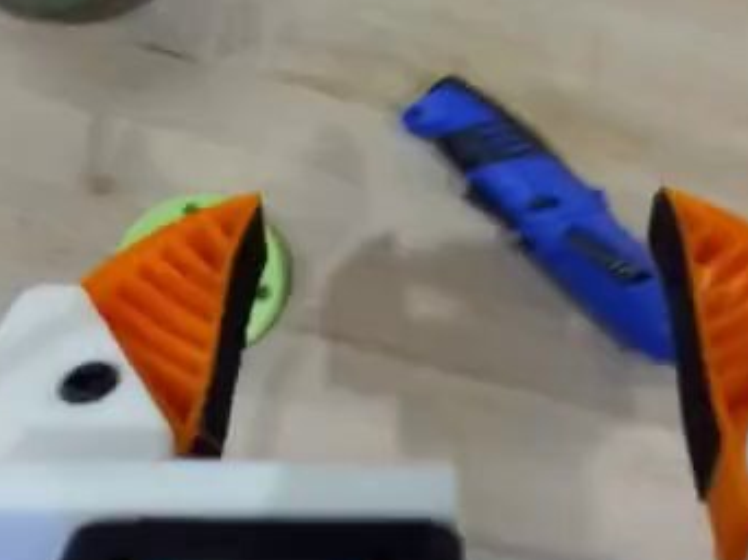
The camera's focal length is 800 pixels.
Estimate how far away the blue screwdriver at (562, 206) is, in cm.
43.5
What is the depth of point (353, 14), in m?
0.48
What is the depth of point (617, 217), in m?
0.47
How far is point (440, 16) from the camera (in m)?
0.48
